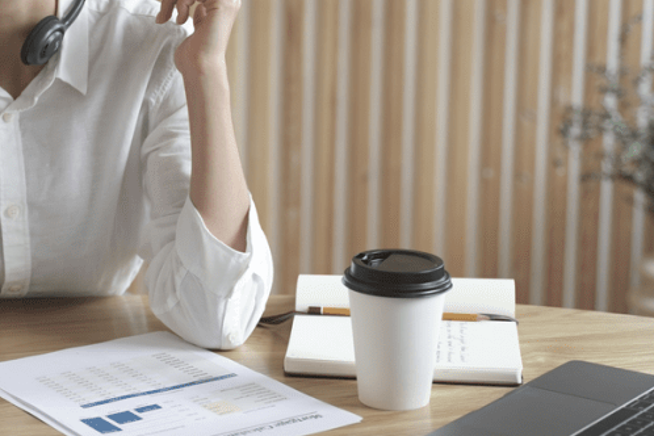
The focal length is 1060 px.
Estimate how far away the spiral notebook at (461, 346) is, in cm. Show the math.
Edge pixels: (292, 325), (517, 333)
True size ~ 26.2 cm
Apparent size = sqrt((517 - 292)**2 + (333 - 325)**2) = 225 px
Depth = focal length * true size / apparent size = 1060 * 26.2 / 225 = 123.4 cm
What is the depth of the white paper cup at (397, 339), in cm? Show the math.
Edge pixels: (397, 249), (397, 410)
True size ~ 15.9 cm
Apparent size = 410 - 249 = 161 px
Depth = focal length * true size / apparent size = 1060 * 15.9 / 161 = 104.7 cm
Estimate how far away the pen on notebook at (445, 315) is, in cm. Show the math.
Edge pixels: (295, 310), (515, 318)
True size ~ 27.8 cm
Apparent size = sqrt((515 - 295)**2 + (318 - 310)**2) = 220 px
Depth = focal length * true size / apparent size = 1060 * 27.8 / 220 = 133.9 cm
